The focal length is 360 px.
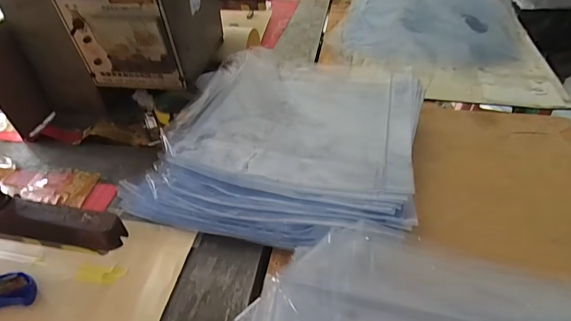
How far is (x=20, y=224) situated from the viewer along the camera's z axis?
0.352 meters

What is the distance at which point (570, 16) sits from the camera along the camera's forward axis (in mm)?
1337

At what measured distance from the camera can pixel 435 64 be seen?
0.702m

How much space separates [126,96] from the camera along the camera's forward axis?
636mm

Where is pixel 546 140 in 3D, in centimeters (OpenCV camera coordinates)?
(37.7, -2.9, 52.7)

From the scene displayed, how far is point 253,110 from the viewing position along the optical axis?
1.735ft

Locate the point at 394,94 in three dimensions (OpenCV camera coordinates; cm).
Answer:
(16.1, -9.8, 53.3)

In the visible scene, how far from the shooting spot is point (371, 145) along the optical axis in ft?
1.540

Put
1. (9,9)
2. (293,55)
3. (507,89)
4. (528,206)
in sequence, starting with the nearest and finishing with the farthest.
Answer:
1. (528,206)
2. (9,9)
3. (507,89)
4. (293,55)

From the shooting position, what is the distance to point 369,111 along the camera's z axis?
51.6cm

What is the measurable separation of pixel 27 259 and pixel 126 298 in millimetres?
135

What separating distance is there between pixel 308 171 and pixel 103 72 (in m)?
0.354

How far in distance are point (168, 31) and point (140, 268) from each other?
29.8cm

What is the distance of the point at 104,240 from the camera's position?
0.331 m

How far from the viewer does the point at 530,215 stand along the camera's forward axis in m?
0.420

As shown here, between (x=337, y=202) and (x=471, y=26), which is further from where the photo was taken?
(x=471, y=26)

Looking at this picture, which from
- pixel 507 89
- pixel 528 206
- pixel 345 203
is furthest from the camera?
pixel 507 89

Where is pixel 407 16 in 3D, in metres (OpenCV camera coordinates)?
(0.288, -0.342, 0.855)

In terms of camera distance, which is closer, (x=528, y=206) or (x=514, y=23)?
(x=528, y=206)

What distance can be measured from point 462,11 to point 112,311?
2.915ft

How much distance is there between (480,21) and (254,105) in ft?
1.901

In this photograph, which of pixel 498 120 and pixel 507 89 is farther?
pixel 507 89

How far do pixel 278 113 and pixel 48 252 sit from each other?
1.106 feet
